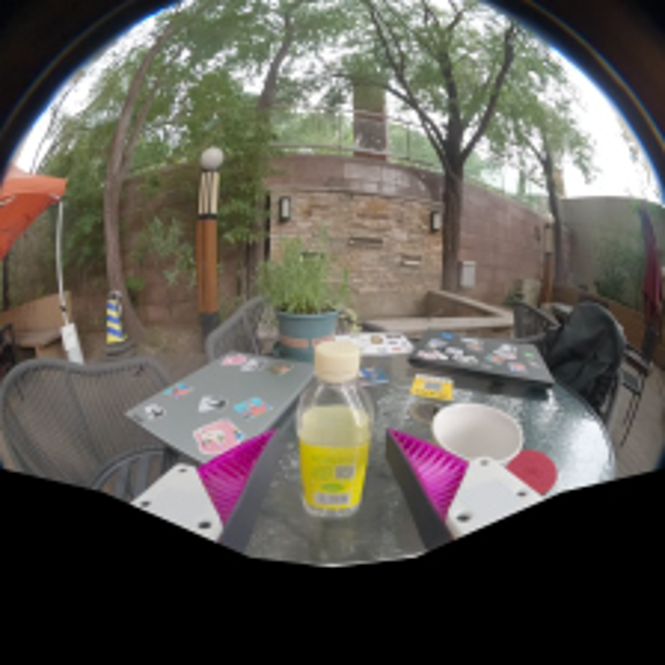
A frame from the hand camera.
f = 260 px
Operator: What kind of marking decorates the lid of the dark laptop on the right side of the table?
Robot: Lots of assorted stickers
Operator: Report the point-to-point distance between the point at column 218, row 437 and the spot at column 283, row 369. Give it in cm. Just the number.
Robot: 22.0
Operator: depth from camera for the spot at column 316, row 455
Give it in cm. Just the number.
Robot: 17.4
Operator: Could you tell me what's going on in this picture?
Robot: A gripper with two magenta-lined jaws is positioned around a bottle on an outdoor patio table, with laptops, a bowl, chairs, trees and a wall around it.
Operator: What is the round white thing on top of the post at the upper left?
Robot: A globe lamp
